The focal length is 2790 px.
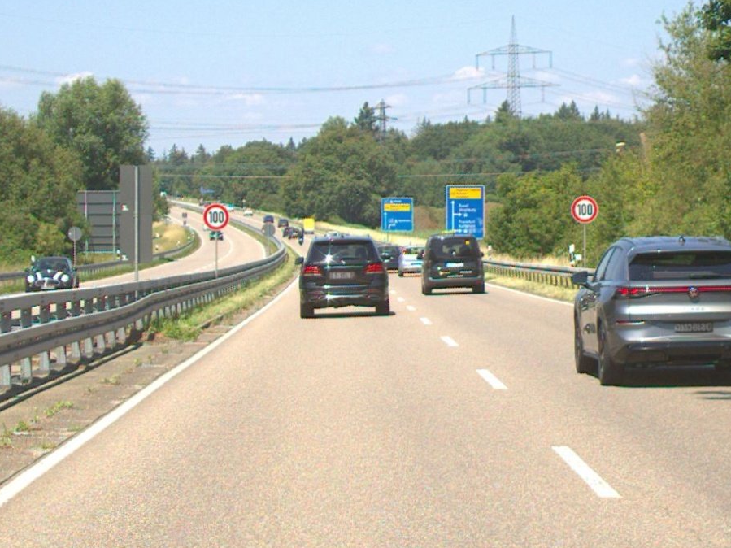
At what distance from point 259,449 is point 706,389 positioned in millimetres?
8302

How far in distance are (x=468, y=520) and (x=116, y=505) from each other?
2.14 metres

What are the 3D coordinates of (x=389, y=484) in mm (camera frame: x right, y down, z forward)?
(148, 1312, 17492)

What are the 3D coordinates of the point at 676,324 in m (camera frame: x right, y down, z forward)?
(3.05, 0.49, 27.31)

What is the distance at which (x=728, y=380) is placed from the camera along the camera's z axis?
28711 millimetres

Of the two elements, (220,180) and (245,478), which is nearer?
(245,478)

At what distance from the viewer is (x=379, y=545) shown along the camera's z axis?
46.0ft

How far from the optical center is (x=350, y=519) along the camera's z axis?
1544 cm

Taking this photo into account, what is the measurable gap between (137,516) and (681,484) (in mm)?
3754

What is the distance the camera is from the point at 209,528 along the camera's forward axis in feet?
48.9

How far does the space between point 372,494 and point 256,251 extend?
61108 mm

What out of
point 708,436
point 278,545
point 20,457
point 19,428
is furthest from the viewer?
point 19,428

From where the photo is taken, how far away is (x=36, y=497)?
1674 centimetres

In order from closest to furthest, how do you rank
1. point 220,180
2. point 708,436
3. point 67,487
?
point 67,487, point 708,436, point 220,180

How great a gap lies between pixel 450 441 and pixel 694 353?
21.5ft

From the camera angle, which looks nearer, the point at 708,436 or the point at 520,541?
the point at 520,541

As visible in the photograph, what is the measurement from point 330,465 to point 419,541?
4715 mm

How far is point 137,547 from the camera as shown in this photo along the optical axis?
1399cm

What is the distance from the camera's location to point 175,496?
1677cm

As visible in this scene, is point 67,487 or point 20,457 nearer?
point 67,487

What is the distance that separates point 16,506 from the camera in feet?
52.6

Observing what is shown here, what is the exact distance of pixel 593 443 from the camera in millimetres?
20536

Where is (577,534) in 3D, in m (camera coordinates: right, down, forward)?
(1.10, 1.35, 14.47)
